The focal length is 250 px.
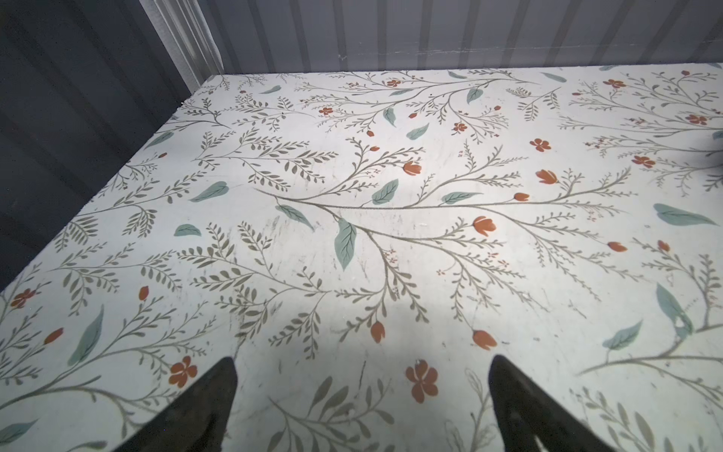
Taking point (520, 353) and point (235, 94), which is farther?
point (235, 94)

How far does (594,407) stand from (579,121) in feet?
0.767

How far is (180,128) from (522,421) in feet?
1.179

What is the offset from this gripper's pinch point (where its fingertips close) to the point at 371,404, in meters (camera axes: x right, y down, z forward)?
(0.006, 0.030, 0.030)

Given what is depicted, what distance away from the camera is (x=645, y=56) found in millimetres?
327

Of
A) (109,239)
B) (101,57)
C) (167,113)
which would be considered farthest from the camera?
(167,113)

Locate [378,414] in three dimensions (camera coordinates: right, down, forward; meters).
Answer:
(0.008, 0.084, 0.121)

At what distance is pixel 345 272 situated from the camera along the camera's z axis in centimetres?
16.6

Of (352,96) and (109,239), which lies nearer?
(109,239)

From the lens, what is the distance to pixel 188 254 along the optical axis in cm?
18.3

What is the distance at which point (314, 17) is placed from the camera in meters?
0.338

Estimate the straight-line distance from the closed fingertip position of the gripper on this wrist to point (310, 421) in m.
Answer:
0.052

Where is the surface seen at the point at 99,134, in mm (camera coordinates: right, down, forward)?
(-275, -89, 266)

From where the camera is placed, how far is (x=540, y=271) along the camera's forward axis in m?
0.157

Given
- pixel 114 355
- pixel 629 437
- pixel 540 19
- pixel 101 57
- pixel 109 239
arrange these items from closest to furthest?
1. pixel 629 437
2. pixel 114 355
3. pixel 109 239
4. pixel 101 57
5. pixel 540 19

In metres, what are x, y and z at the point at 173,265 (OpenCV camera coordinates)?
(-0.133, 0.026, 0.178)

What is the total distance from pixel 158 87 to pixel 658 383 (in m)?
0.517

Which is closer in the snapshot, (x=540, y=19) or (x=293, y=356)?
(x=293, y=356)

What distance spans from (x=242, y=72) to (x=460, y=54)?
32.9 centimetres

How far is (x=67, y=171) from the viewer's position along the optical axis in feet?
0.788

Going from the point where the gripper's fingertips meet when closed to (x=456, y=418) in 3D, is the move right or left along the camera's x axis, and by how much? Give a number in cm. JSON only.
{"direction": "right", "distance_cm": 4.5}

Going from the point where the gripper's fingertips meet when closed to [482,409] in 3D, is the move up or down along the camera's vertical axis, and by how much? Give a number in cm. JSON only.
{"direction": "down", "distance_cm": 3.0}

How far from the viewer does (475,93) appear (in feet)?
0.922

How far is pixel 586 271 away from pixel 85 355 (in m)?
0.301

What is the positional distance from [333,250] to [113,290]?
0.489 feet

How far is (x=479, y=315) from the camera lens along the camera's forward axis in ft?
0.474

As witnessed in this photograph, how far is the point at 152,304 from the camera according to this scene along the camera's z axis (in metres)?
0.162
